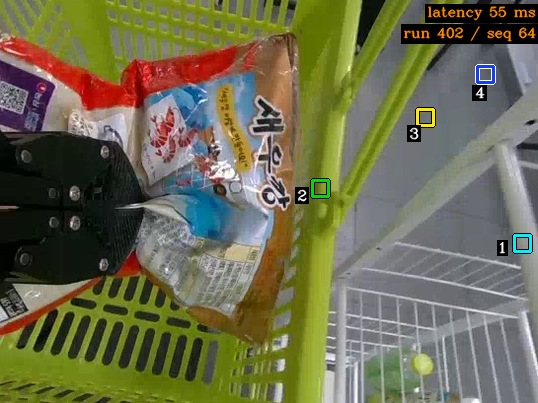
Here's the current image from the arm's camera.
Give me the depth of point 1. The distance from the camera to point 1 comes out to 0.20 m.
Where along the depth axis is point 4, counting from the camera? From where the picture was taken, point 4 is about 1.80 m away.
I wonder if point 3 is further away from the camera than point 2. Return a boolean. True
